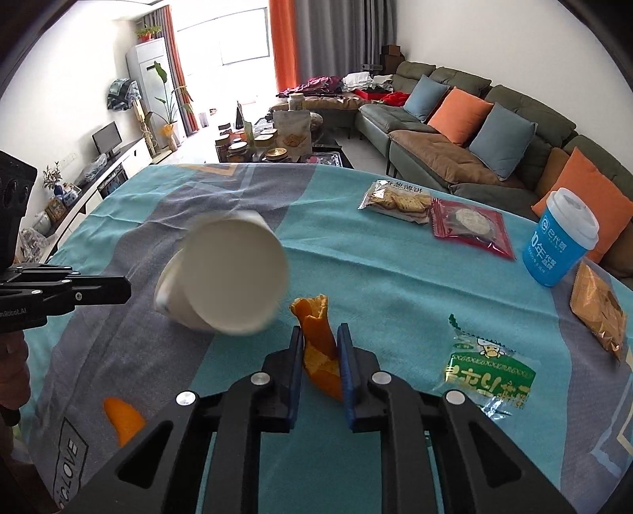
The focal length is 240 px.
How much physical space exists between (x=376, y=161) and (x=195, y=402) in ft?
6.546

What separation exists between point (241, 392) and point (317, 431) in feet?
0.187

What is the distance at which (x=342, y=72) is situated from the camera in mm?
2587

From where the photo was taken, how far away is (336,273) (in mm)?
163

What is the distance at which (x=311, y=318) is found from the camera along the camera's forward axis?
0.378ft

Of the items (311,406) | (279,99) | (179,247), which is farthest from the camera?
(279,99)

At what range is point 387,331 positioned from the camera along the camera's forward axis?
13.5cm

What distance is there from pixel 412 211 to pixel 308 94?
100.73 inches

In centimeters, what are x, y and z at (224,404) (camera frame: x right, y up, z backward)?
(-3.0, -4.1, -6.4)

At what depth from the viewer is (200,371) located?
0.399 ft

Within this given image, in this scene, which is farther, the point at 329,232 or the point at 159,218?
the point at 159,218

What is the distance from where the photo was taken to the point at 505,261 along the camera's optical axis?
0.164m

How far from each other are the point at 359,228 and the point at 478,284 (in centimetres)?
10.4

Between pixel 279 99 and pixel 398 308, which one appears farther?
pixel 279 99

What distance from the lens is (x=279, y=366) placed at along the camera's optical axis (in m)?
0.088

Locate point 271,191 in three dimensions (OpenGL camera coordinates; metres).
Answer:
(-0.046, 0.081, -0.228)

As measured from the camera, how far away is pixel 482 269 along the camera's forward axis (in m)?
0.160

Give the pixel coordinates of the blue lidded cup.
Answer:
(560, 239)

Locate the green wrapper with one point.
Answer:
(489,372)
